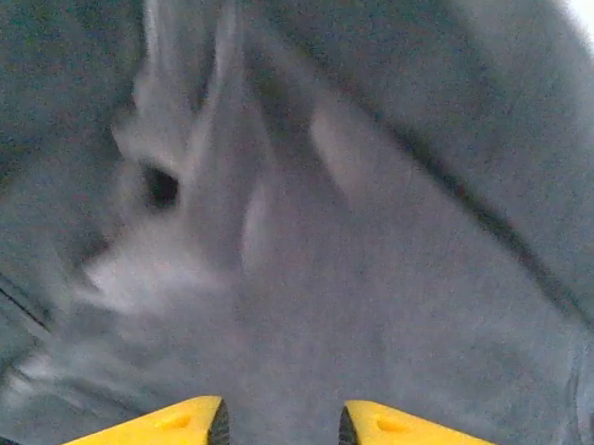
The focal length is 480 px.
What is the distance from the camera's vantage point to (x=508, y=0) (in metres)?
0.171

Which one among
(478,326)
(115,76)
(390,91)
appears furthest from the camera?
(478,326)

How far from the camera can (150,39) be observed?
0.456ft

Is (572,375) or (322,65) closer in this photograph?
(322,65)

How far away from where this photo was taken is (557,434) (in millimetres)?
218

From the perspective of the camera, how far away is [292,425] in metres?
0.180

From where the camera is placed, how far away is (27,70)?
0.430 feet

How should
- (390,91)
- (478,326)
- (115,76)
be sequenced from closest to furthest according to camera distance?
(115,76) → (390,91) → (478,326)

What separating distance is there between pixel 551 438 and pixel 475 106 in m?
0.155

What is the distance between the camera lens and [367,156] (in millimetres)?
167

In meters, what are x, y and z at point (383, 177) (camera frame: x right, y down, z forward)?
(0.030, -0.016, 0.170)

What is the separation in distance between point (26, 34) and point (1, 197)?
0.149 ft

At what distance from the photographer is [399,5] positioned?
0.522ft

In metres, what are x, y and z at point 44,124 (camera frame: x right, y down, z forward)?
(-0.071, -0.028, 0.135)

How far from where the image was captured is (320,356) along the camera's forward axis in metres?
0.177

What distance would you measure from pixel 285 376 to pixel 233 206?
67 mm

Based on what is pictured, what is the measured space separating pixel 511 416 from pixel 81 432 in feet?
0.575

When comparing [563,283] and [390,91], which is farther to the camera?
[563,283]

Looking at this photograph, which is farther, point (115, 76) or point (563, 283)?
point (563, 283)

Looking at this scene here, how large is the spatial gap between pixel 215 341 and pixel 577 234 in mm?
154

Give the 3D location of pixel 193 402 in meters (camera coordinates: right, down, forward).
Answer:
(-0.019, 0.032, 0.085)

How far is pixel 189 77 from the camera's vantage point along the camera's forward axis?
0.474 feet

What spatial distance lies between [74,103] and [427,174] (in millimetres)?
118
